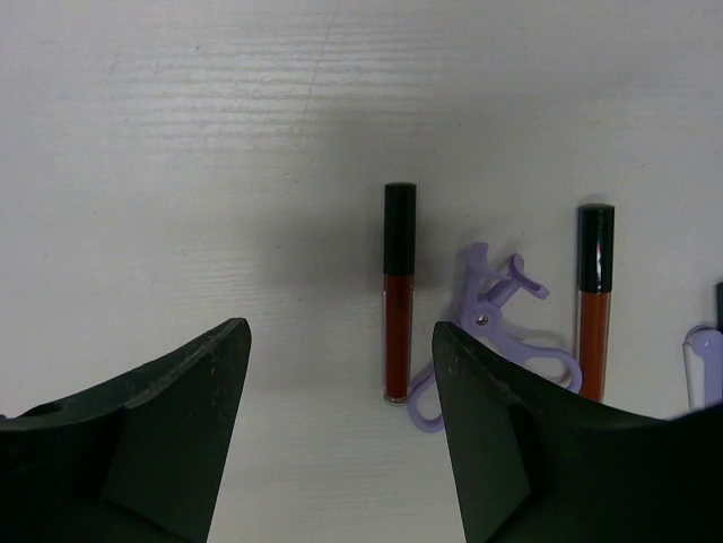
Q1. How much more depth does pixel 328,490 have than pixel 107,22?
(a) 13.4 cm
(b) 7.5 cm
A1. (b)

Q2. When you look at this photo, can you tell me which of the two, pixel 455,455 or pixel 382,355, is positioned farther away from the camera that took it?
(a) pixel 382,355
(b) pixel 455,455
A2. (a)

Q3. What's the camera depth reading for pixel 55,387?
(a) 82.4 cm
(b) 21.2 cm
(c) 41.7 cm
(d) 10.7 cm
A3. (b)

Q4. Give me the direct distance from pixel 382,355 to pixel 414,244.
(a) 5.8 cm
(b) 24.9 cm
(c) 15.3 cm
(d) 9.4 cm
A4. (a)

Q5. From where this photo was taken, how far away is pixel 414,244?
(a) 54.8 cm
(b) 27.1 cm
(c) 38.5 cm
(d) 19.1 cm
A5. (d)

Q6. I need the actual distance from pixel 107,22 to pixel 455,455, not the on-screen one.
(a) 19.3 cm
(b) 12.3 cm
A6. (a)

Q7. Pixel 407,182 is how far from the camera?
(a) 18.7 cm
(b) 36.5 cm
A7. (a)

